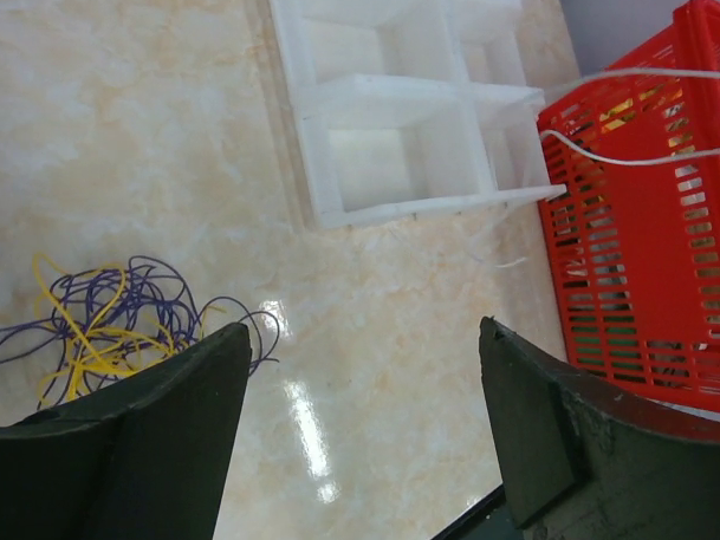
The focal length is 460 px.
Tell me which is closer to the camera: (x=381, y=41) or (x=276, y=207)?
(x=276, y=207)

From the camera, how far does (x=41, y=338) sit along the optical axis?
1.072 ft

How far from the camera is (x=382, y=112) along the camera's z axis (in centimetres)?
47.0

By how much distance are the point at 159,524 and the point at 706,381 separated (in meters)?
0.579

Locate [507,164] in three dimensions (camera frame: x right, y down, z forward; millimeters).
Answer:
(201, -143, 629)

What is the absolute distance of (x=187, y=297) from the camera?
385 millimetres

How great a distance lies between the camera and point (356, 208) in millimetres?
485

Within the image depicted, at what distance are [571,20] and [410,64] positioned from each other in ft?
1.558

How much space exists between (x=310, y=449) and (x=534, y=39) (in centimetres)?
68.6

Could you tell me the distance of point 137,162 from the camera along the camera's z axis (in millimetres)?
379

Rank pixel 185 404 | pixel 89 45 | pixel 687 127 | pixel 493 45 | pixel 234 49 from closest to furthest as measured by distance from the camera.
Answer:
1. pixel 185 404
2. pixel 89 45
3. pixel 234 49
4. pixel 687 127
5. pixel 493 45

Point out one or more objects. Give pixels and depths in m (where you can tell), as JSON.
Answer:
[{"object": "cables", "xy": [105, 325]}, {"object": "table", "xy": [154, 132], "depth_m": 0.389}]

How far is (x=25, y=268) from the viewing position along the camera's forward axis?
32.8 centimetres

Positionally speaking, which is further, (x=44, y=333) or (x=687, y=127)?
(x=687, y=127)

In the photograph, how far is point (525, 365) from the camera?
0.104 m

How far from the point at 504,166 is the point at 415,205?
0.253 meters

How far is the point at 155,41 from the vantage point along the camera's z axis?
401mm

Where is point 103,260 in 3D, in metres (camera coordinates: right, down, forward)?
(-0.199, -0.007, 0.355)
